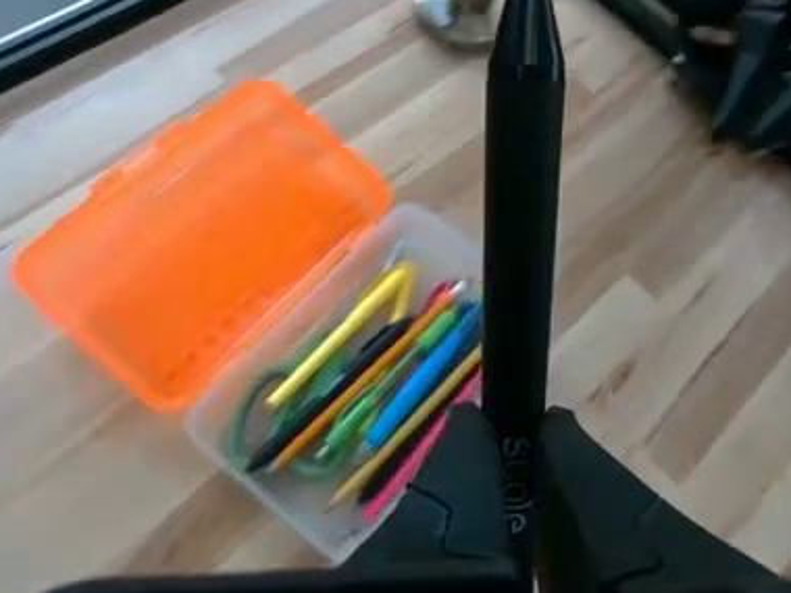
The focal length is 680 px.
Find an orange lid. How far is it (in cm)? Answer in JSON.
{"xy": [215, 225], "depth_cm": 46.5}
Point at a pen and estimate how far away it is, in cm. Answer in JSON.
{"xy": [367, 471], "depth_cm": 41.3}
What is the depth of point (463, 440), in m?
0.091
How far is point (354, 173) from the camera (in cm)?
48.9
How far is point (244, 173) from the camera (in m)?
0.480
